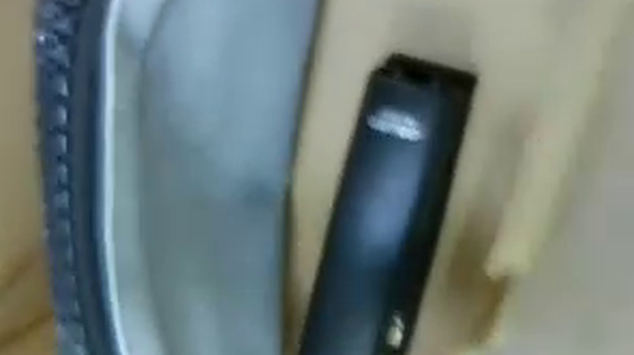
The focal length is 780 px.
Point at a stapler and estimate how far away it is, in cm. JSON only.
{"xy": [380, 232], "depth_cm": 23.7}
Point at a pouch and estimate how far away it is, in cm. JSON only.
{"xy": [187, 210], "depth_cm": 24.1}
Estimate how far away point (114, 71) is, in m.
0.192
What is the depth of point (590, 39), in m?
0.169
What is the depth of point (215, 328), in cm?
26.0
